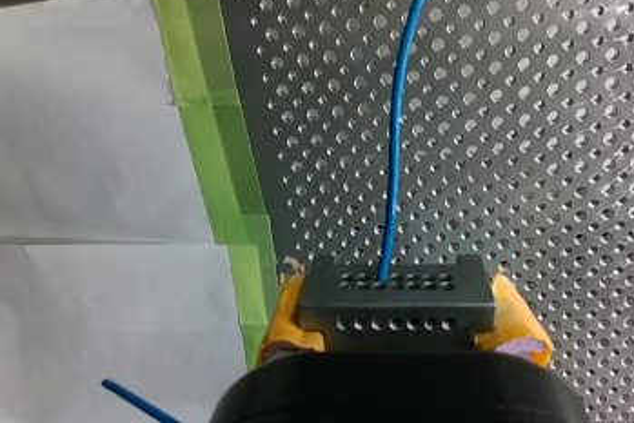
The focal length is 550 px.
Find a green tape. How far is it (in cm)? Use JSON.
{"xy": [188, 9], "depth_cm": 40.1}
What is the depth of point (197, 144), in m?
0.440
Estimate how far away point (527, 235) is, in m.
0.444
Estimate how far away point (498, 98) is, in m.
0.407
